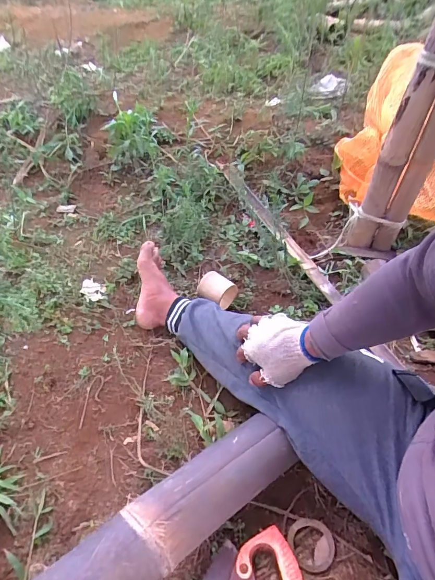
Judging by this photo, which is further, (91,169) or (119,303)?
(91,169)

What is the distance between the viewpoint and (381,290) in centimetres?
48.6

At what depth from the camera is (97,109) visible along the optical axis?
4.375ft

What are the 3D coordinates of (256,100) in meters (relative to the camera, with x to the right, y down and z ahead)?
(0.151, -0.728, 1.456)

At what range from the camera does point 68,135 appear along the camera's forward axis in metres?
1.332

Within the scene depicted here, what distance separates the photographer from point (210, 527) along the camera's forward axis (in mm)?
531

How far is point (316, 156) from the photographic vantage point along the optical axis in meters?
1.233

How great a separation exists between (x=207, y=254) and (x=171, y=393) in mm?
444

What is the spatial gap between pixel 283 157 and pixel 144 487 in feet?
3.232

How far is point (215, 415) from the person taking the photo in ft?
2.454

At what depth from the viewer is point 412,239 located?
1.073 m

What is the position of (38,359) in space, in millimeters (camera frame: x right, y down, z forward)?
(-402, 156, 851)

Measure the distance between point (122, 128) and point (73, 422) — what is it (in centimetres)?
90.5

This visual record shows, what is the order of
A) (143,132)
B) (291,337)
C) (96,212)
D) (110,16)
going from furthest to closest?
1. (110,16)
2. (96,212)
3. (143,132)
4. (291,337)

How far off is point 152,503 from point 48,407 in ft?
1.183

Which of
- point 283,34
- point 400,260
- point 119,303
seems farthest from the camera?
point 283,34

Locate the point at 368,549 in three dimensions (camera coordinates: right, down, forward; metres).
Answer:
(0.230, 0.396, 0.579)

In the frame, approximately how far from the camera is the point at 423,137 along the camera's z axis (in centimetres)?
85.0

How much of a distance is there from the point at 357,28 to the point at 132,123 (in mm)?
1163

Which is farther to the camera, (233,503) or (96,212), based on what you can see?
(96,212)

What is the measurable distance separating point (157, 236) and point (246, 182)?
1.112ft

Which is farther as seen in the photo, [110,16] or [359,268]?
[110,16]

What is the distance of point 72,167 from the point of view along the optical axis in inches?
52.23
